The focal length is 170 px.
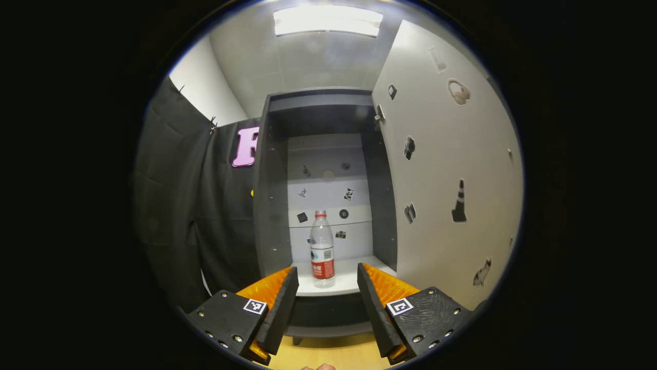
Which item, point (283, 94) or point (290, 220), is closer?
point (283, 94)

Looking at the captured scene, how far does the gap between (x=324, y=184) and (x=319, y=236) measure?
342 mm

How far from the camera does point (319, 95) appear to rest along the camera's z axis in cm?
48.7

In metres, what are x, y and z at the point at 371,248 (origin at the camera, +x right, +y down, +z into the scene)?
(0.197, 0.301, 0.642)

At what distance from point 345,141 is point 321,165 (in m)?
0.182

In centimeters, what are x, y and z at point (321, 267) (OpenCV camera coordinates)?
(-1.2, 24.3, 38.8)

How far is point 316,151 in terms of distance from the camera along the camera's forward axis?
73.9cm

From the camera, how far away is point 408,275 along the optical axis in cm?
31.2

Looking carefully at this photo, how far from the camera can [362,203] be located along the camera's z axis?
695 millimetres

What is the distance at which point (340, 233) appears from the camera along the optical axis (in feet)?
2.198

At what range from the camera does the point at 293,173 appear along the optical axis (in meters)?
0.715

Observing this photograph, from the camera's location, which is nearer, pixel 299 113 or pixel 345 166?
pixel 299 113

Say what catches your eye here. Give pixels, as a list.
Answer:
- grey cabinet (272,205)
- clear bottle (322,249)
- cabinet door (446,169)

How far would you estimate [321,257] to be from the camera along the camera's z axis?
15.42 inches

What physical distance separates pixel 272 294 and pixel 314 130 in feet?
2.305

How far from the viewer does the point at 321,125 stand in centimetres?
64.4

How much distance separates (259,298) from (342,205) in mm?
623
